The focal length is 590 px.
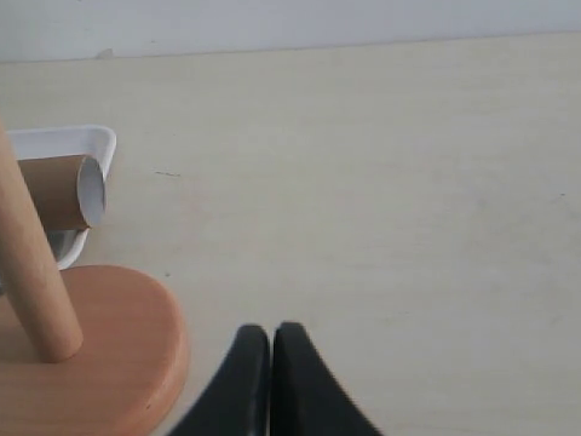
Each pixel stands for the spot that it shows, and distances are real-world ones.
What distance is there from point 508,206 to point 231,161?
21.1 centimetres

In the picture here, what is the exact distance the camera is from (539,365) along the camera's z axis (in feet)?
1.020

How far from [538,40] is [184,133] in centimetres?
37.9

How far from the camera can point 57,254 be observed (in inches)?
15.56

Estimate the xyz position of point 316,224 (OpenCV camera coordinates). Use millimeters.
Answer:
(18, 5, 411)

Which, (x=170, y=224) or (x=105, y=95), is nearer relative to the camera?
(x=170, y=224)

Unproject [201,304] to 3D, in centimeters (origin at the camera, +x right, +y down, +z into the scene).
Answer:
(-5.4, 5.2, 35.9)

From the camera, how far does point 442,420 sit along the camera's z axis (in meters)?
0.289

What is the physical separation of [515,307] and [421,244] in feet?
0.231

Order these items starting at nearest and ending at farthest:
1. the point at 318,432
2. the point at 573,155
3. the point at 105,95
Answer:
the point at 318,432 → the point at 573,155 → the point at 105,95

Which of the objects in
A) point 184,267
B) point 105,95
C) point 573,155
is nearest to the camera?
point 184,267

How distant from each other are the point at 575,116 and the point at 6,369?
45.5 cm

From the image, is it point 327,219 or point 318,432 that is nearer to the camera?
point 318,432

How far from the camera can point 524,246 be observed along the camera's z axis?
38.0 centimetres

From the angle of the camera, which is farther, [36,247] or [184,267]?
[184,267]

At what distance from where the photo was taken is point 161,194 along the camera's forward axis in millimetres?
451

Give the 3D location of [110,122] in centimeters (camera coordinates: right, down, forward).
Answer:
(-16.6, -8.8, 54.6)

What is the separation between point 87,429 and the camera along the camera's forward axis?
27.5 cm

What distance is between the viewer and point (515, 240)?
386 millimetres

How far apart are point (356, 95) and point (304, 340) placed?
0.474m

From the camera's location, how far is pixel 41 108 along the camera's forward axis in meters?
0.577

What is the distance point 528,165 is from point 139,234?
0.946 feet

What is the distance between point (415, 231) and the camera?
399mm
